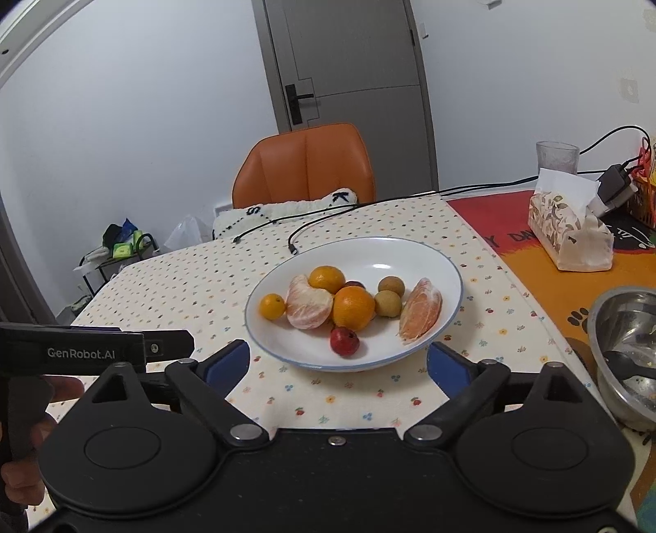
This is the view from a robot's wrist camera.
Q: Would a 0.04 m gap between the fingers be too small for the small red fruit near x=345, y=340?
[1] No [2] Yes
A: [1]
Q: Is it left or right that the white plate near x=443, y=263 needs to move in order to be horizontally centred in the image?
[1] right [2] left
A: [2]
